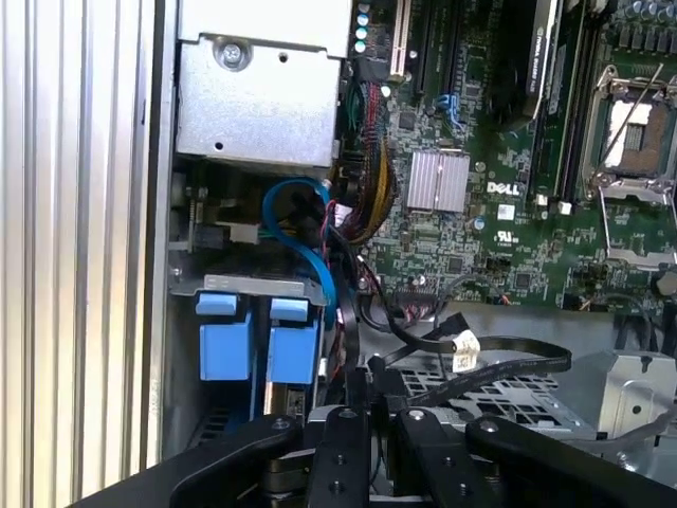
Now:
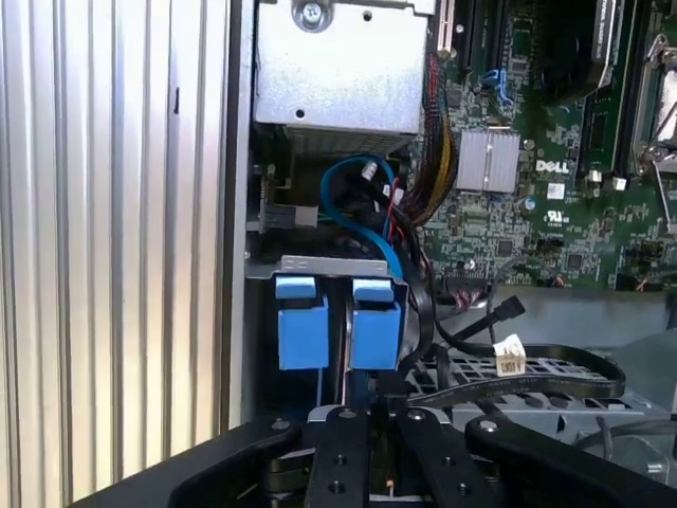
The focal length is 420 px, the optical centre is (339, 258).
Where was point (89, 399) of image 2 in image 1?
[51, 396]
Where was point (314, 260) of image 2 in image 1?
[235, 280]
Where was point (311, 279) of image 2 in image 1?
[233, 297]
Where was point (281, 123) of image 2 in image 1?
[202, 154]
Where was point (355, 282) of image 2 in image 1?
[273, 301]
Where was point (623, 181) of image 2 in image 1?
[568, 205]
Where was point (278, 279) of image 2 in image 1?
[202, 296]
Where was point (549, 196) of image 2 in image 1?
[499, 216]
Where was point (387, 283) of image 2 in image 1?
[304, 303]
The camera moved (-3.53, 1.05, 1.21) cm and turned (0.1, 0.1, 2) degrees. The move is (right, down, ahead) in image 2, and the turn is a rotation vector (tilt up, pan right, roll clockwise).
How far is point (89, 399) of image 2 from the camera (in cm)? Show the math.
In image 1: (51, 396)
Lens distortion: small
With the camera's turn undone = (51, 396) rotated by (-0.1, -0.1, -2) degrees = (55, 407)
Disparity in x = 55 - 89 = -34 px
Pixels from centre = 55 - 339 = -284 px
Depth = (focal length * move right - pixels from centre * move ahead) / disparity = (420 * (-3.53) - (-284) * 1.21) / (-34) = (-1482.6 - (-343.64)) / (-34) = -1138.96 / (-34) = 33.5 cm
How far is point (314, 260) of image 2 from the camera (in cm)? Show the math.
In image 1: (235, 280)
Lens distortion: small
With the camera's turn undone = (235, 280) rotated by (-0.1, -0.1, -2) degrees = (235, 284)
Disparity in x = 235 - 314 = -79 px
Pixels from centre = 235 - 339 = -104 px
Depth = (focal length * move right - pixels from centre * move ahead) / disparity = (420 * (-3.53) - (-104) * 1.21) / (-79) = (-1482.6 - (-125.84)) / (-79) = -1356.76 / (-79) = 17.2 cm
